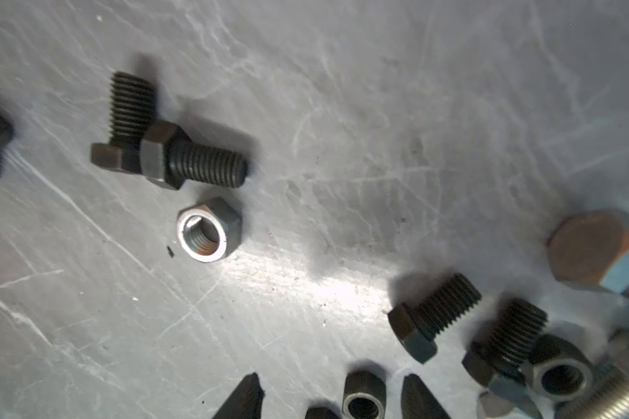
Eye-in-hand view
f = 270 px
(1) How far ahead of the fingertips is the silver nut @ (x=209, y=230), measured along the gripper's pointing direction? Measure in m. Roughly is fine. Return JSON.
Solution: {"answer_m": 0.05}
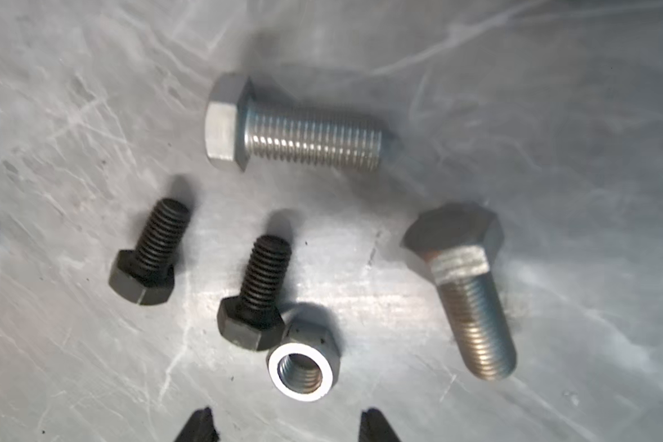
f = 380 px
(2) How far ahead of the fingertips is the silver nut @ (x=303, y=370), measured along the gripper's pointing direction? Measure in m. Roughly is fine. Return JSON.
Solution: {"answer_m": 0.04}
